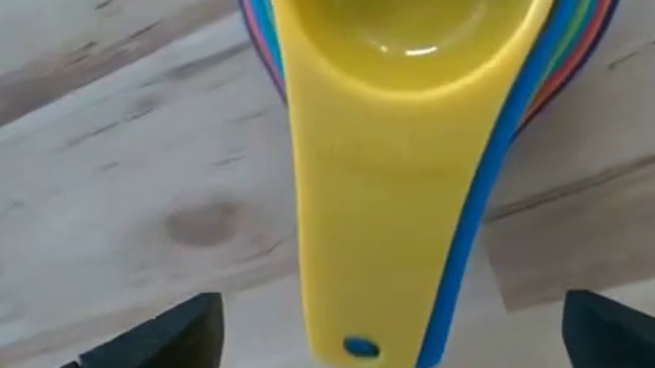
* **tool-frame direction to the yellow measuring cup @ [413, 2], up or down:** up
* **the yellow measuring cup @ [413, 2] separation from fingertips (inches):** 2.5
